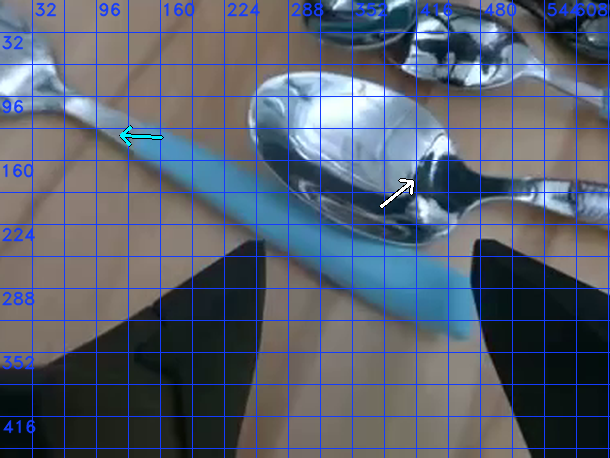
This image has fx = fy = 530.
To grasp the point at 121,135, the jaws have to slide left.
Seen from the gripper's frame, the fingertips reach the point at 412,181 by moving 0.4 inches right, 0.5 inches up and 0.5 inches forward.
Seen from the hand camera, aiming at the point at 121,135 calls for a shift up.
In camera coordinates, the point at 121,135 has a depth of 4.9 inches.
